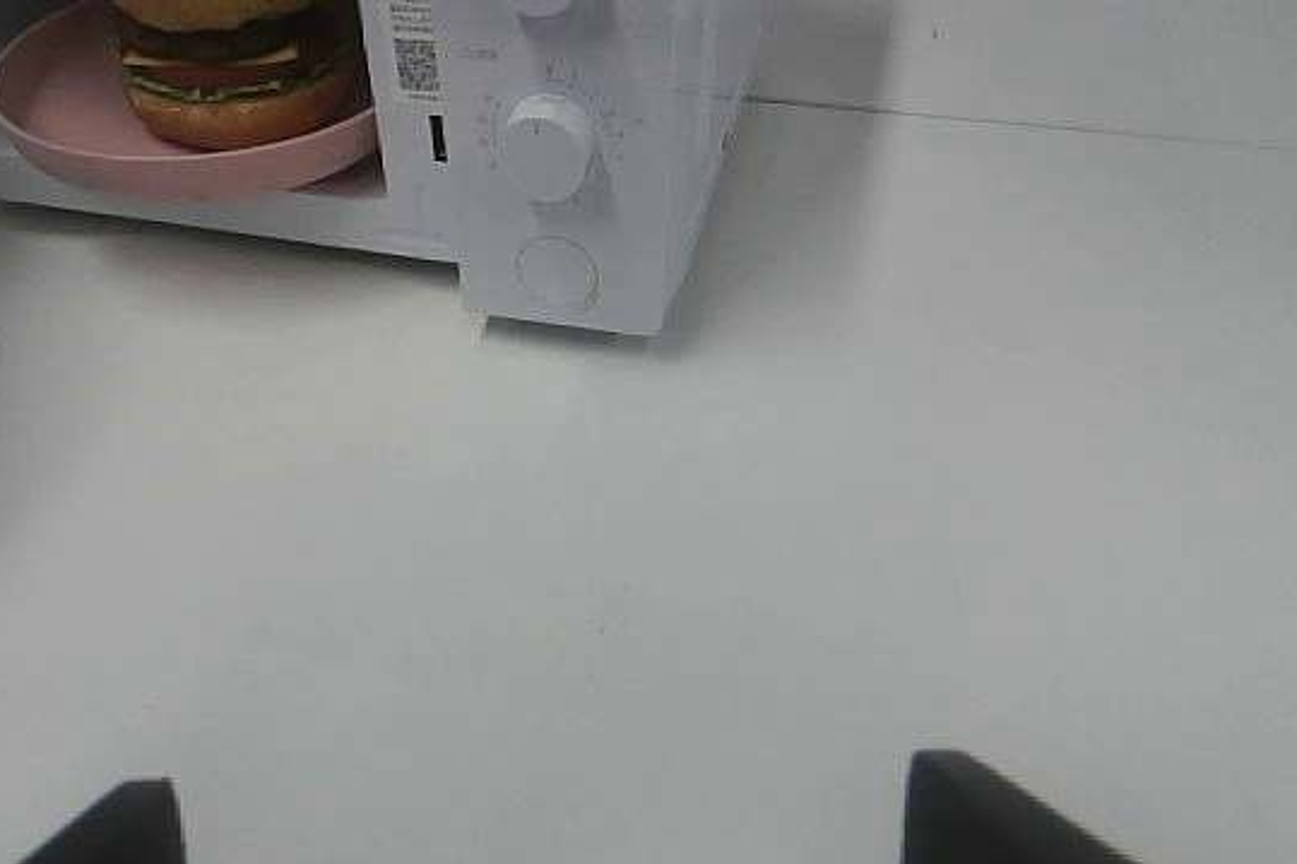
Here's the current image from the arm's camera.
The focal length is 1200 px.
Suppose the burger was accidentally set down in the round button @ 557,270's spot. To return it, should it go right or left in this view?
left
To put a marker next to the burger on the side farthest from the round button @ 557,270, should it go on the right or left of the burger in the photo?
left
The pink plate @ 54,85 would end up on which side, right or left, if the picture were turned through 360°?
left
